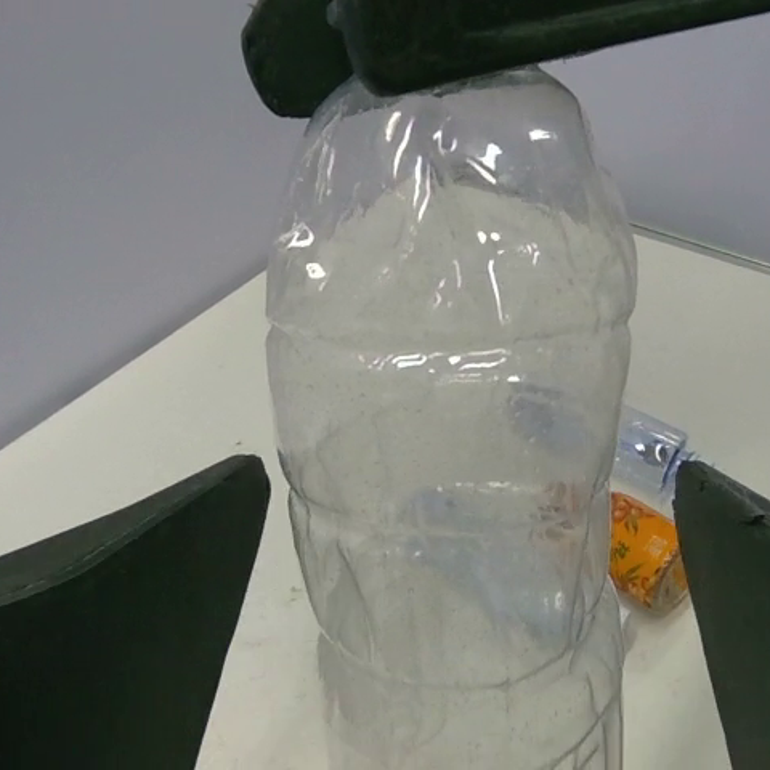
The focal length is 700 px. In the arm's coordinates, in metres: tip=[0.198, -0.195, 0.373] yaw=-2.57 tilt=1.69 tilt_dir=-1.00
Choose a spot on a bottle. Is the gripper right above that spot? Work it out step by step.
Bottle: pixel (446, 201)
Going straight down, the gripper lands at: (467, 472)
Error right in the image ≈ 0.001 m
Error up in the image ≈ -0.006 m, after correcting for the viewing angle (in raw pixels, the point is above the landing spot)
Image right, in the arm's axes = (cos(yaw), sin(yaw)) = (cos(-2.57), sin(-2.57)) = (-0.841, -0.541)
Image up, in the arm's axes = (-sin(yaw), cos(yaw)) = (0.541, -0.841)
Move = error right · image right + error up · image up = 0.001 · (-0.841, -0.541) + (-0.006) · (0.541, -0.841) = (-0.004, 0.005) m
New position = tip + move = (0.198, -0.195) + (-0.004, 0.005) = (0.194, -0.190) m
Length of the move = √((-0.004)² + 0.005²) = 0.006 m
Lined up (within 0.02 m)? 0.006 < 0.02, so yes
